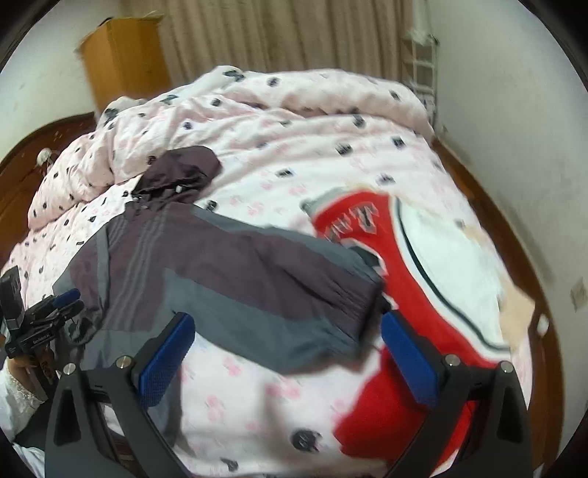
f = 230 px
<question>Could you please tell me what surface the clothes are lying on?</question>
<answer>A bed with patterned bedding</answer>
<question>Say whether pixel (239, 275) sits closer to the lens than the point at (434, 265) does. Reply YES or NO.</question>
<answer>NO.</answer>
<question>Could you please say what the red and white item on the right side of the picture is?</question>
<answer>A piece of fabric or clothing</answer>
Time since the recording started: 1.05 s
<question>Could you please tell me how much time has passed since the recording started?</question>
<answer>1.05 s have passed since the recording started.</answer>
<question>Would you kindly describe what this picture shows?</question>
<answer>A gripper with blue pads reaches towards a dark grey garment and a red and white one lying on a bed with floral bedding.</answer>
